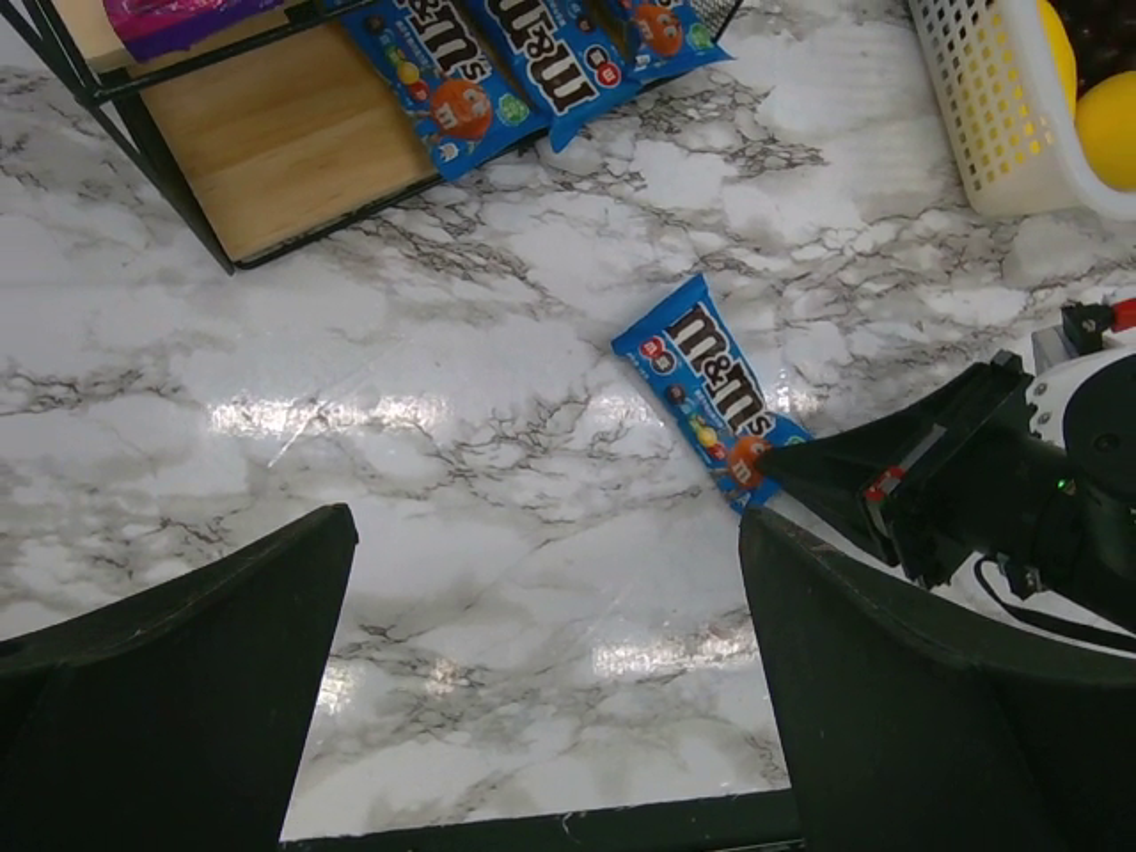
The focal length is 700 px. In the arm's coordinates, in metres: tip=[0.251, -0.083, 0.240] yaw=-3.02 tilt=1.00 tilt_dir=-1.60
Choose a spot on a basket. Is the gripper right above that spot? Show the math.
Basket: pixel (1012, 132)
Going straight down, the gripper lands at: (469, 516)
Gap right in the picture ≈ 0.297 m
Gap up in the picture ≈ 0.214 m
Picture right, in the arm's axes = (cos(yaw), sin(yaw)) = (cos(-3.02), sin(-3.02)) = (-0.993, -0.121)
Picture up, in the arm's axes = (-sin(yaw), cos(yaw)) = (0.121, -0.993)
Move = gap right × picture right + gap up × picture up = 0.297 × (-0.993, -0.121) + 0.214 × (0.121, -0.993) = (-0.269, -0.248) m
Target = tip + move = (0.251, -0.083) + (-0.269, -0.248) = (-0.018, -0.331) m
Length of the move = √((-0.269)² + (-0.248)²) = 0.366 m
Lined up (within 0.02 m)? 0.366 ≥ 0.02, so no
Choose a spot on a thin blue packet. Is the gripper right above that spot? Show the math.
Thin blue packet: pixel (565, 63)
Going straight down, the gripper lands at: (469, 516)
Gap right in the picture ≈ 0.045 m
Gap up in the picture ≈ 0.238 m
Picture right, in the arm's axes = (cos(yaw), sin(yaw)) = (cos(-3.02), sin(-3.02)) = (-0.993, -0.121)
Picture up, in the arm's axes = (-sin(yaw), cos(yaw)) = (0.121, -0.993)
Move = gap right × picture right + gap up × picture up = 0.045 × (-0.993, -0.121) + 0.238 × (0.121, -0.993) = (-0.016, -0.242) m
Target = tip + move = (0.251, -0.083) + (-0.016, -0.242) = (0.235, -0.325) m
Length of the move = √((-0.016)² + (-0.242)²) = 0.243 m
Lined up (within 0.02 m)? 0.243 ≥ 0.02, so no
